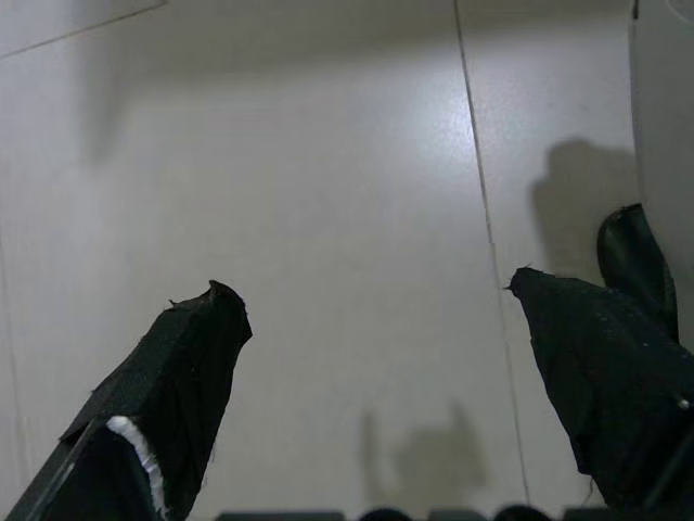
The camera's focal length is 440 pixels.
* **deeper of the spot at pixel 467,353 and the spot at pixel 26,88:** the spot at pixel 26,88
* **the spot at pixel 13,379 depth (from camera):** 577 millimeters
* **depth gap the spot at pixel 288,228 vs the spot at pixel 593,469:** 427 millimeters
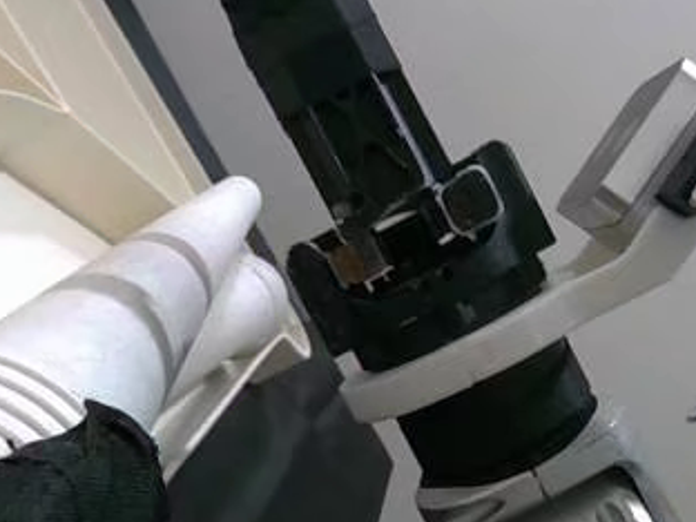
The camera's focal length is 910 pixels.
* **deeper of the spot at pixel 139,431 and the spot at pixel 61,391:** the spot at pixel 61,391
* **the spot at pixel 416,257 depth (from camera):** 192 millimeters
